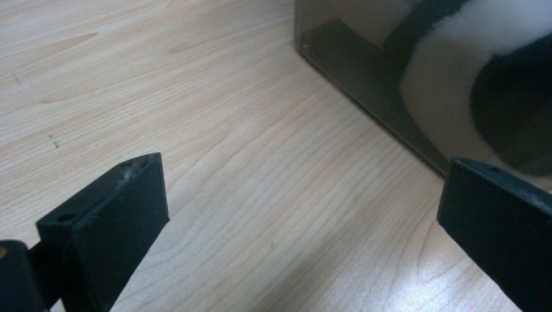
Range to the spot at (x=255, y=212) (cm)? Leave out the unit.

15.5

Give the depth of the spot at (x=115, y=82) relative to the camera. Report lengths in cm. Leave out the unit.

19.8

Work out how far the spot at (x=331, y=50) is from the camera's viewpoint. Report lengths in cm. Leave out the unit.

19.5

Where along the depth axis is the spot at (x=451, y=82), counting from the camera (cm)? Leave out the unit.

13.9

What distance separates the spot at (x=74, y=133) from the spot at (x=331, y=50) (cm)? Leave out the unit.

17.4

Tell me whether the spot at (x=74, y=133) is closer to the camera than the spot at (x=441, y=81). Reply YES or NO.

NO

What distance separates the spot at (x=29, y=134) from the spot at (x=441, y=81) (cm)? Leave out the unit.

23.7

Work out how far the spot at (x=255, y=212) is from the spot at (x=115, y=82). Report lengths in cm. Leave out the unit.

13.9

